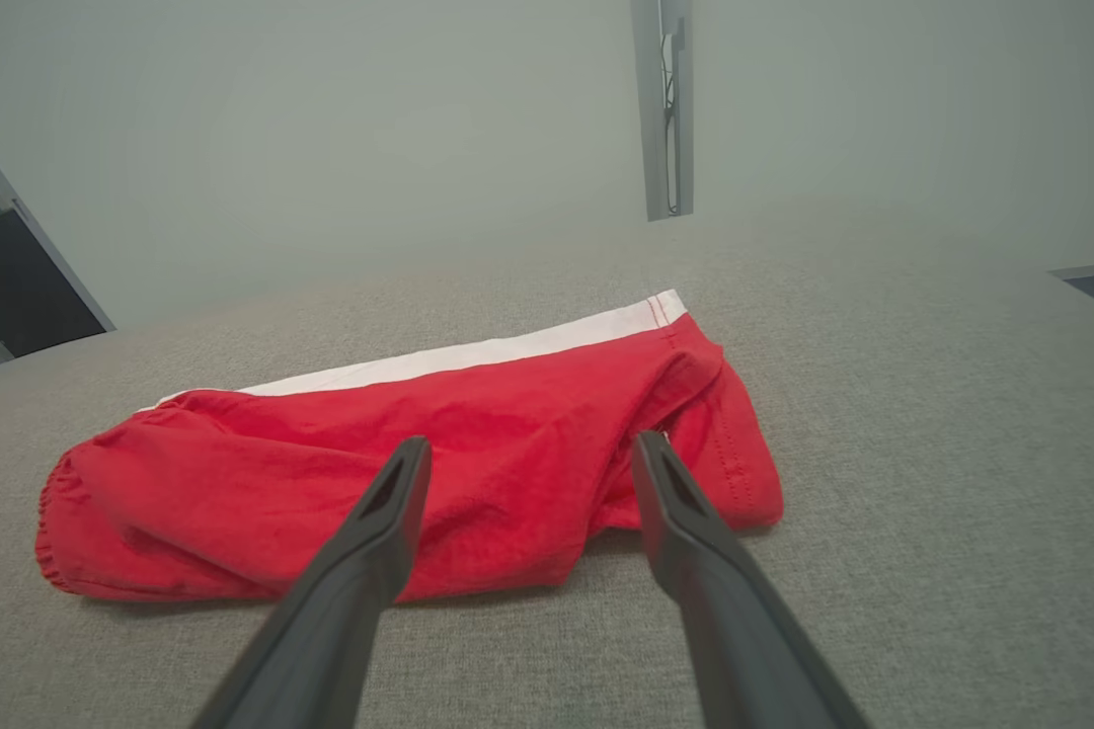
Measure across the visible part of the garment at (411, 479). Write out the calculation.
Real span ≈ 29.6 cm
Opposite edges: (37, 557), (750, 409)
Span in pixels = √((750 − 37)² + (557 − 409)²) = 728 px
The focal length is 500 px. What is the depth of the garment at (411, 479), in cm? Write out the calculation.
Distance from the camera = focal length × real span ÷ span in pixels = 500 × 29.6 ÷ 728 = 20.3 cm
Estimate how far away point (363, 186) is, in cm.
69.8
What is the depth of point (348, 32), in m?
0.59
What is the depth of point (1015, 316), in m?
0.24
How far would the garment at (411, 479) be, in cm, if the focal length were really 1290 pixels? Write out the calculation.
Distance from the camera = focal length × real span ÷ span in pixels = 1290 × 29.6 ÷ 728 = 52.5 cm
